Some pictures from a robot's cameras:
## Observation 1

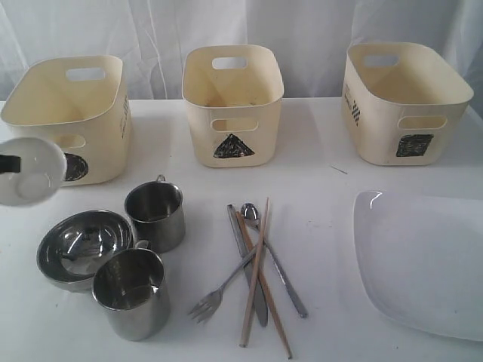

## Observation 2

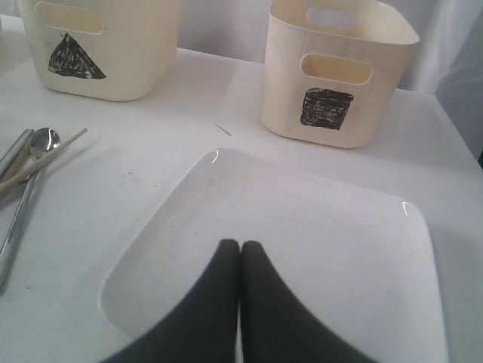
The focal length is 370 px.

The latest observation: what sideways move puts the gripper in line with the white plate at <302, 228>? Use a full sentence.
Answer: The arm's lateral step to align the jaws with the white plate at <302, 228> is 6.4 cm right.
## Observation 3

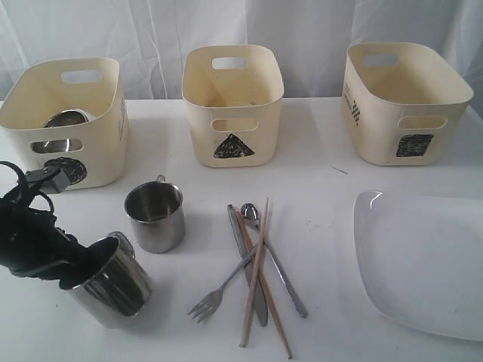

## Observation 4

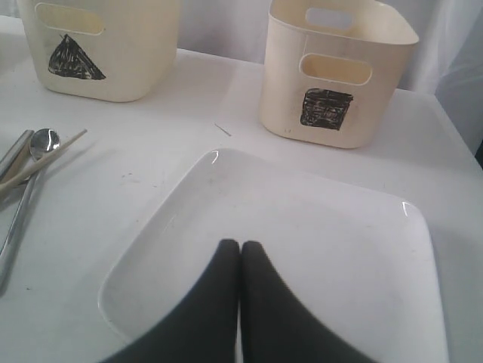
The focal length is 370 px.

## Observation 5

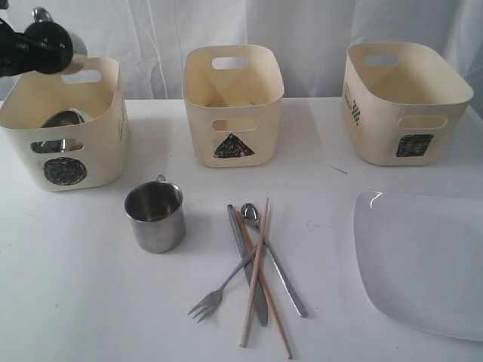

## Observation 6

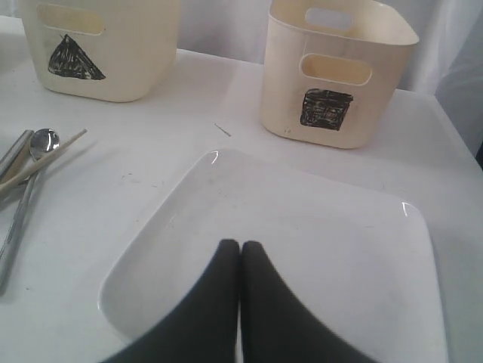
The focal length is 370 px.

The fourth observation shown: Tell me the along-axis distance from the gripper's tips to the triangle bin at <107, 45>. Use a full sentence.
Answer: In the gripper's forward direction, the gap from the tips to the triangle bin at <107, 45> measures 39.8 cm.
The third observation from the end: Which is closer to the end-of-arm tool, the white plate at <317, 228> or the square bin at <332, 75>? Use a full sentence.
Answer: Of the two candidates, the white plate at <317, 228> and the square bin at <332, 75>, the one nearest the TCP is the white plate.
